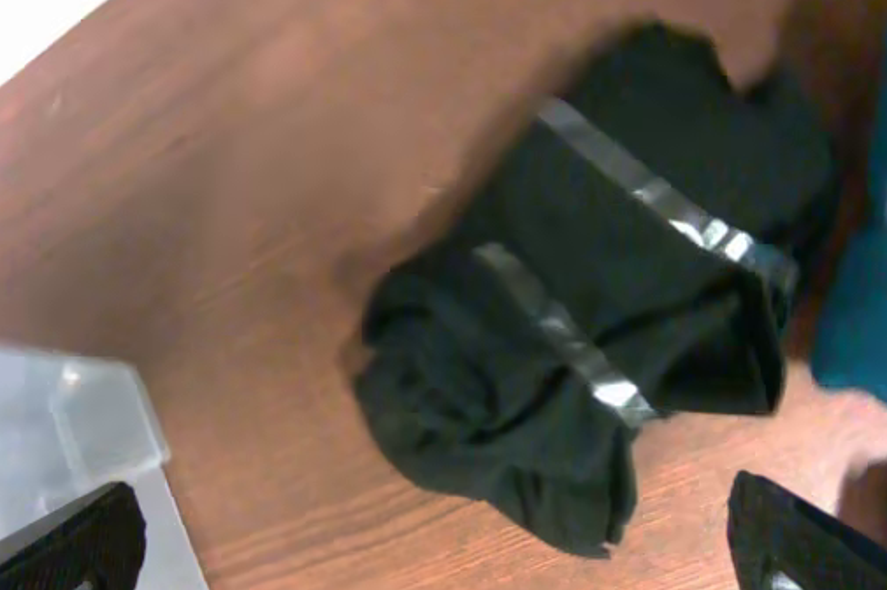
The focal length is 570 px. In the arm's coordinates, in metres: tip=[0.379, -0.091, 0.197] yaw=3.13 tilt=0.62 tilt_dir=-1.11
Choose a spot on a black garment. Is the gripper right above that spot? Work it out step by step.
Black garment: at (494, 429)
Going straight down, the gripper lands at: (524, 428)
Error right in the image ≈ -0.013 m
Error up in the image ≈ -0.001 m
Image right, in the arm's axes = (cos(yaw), sin(yaw)) = (cos(3.13), sin(3.13)) = (-1.000, 0.012)
Image up, in the arm's axes = (-sin(yaw), cos(yaw)) = (-0.012, -1.000)
Move = error right · image right + error up · image up = -0.013 · (-1.000, 0.012) + (-0.001) · (-0.012, -1.000) = (0.013, 0.001) m
Goal = tip + move = (0.379, -0.091) + (0.013, 0.001) = (0.392, -0.090) m
Distance to move = √(0.013² + 0.001²) = 0.013 m
Lined up (within 0.02 m)? 0.013 < 0.02, so yes
